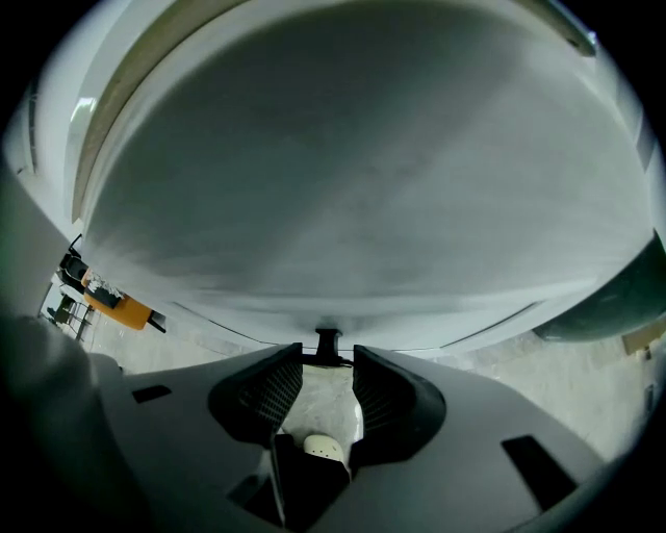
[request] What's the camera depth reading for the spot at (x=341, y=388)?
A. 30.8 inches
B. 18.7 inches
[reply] B
